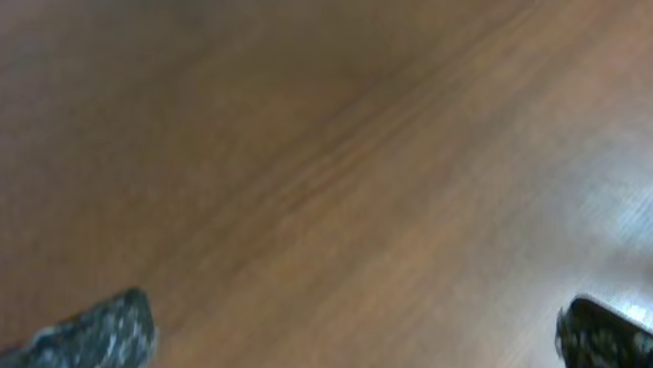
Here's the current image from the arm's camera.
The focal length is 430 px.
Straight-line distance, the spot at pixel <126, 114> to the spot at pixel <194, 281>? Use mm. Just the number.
138

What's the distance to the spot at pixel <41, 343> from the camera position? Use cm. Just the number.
7.3

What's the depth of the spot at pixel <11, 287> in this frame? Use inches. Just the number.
11.4

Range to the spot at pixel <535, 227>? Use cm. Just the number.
30.5

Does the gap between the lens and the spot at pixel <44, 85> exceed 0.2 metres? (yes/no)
Yes

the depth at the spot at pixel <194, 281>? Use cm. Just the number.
29.2

